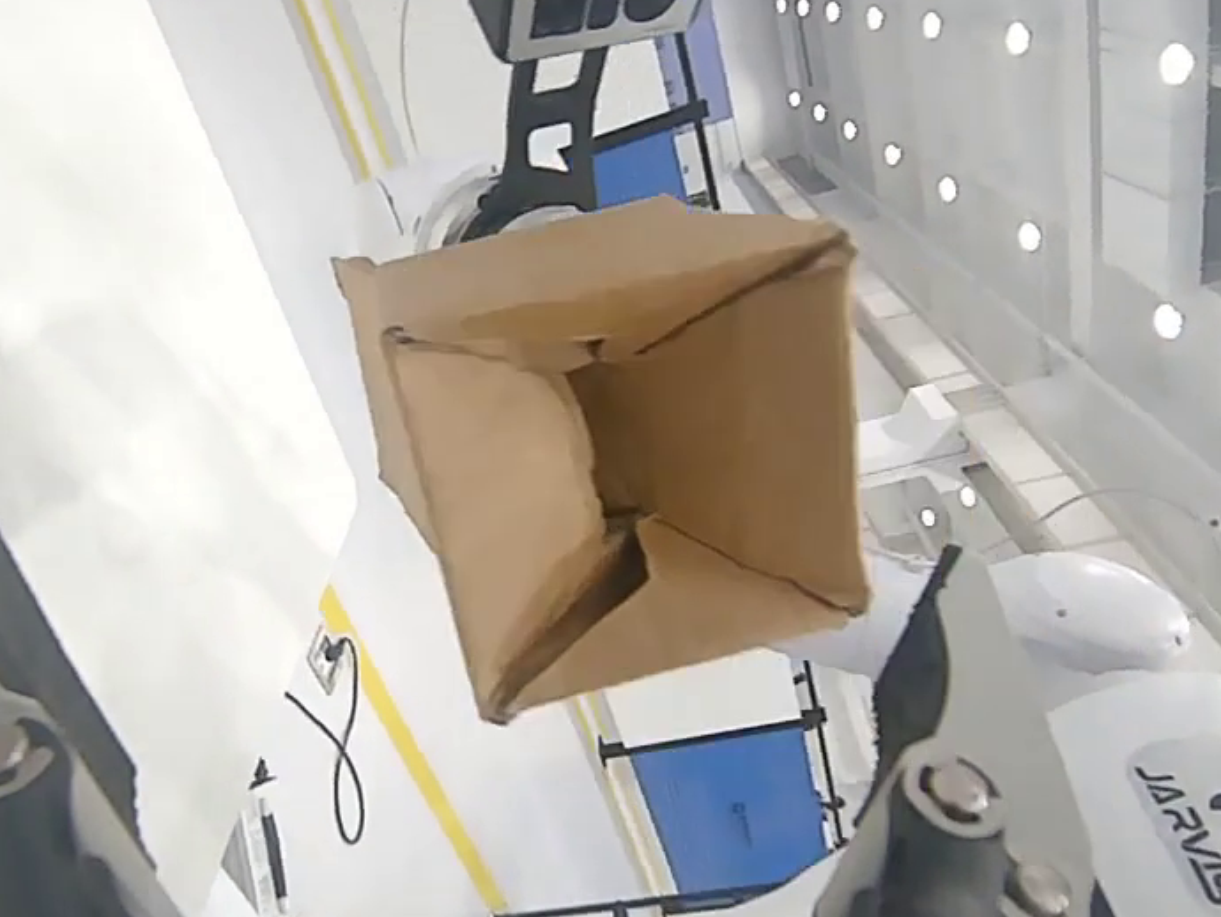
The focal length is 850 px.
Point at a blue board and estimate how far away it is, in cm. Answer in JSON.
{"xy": [737, 811], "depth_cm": 365.3}
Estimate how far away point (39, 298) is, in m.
0.452
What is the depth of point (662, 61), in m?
2.667
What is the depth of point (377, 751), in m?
2.036
